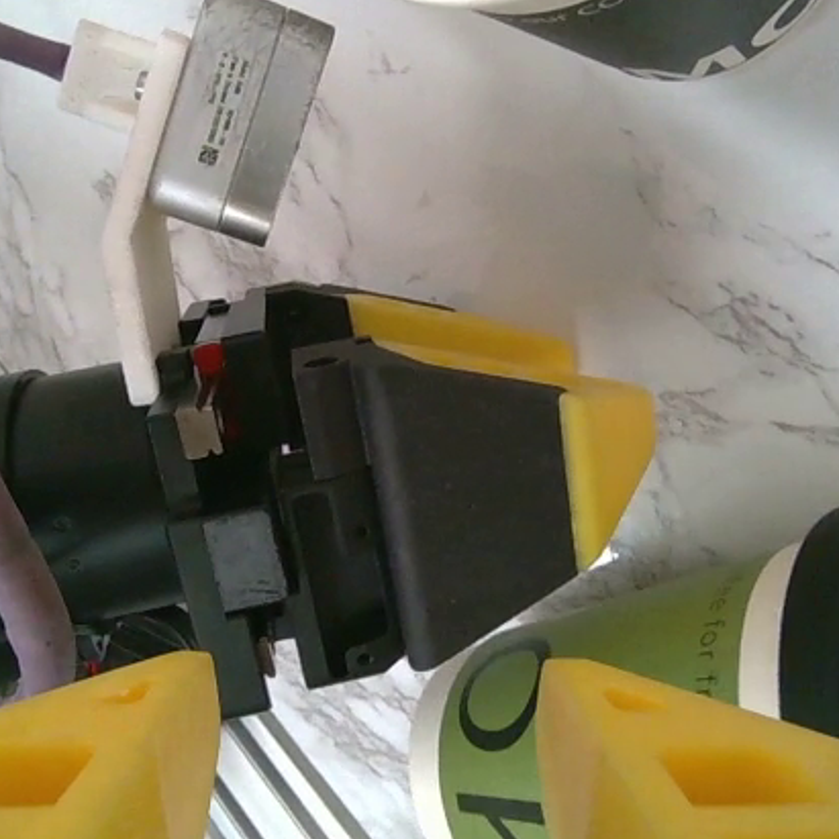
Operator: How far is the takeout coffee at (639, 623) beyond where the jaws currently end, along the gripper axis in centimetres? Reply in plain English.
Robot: 5.4 centimetres ahead.
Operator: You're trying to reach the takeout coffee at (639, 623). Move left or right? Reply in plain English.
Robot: The answer is right.
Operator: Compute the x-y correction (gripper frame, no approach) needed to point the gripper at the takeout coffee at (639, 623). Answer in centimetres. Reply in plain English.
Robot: Shift 5.1 centimetres right and 3.6 centimetres down.
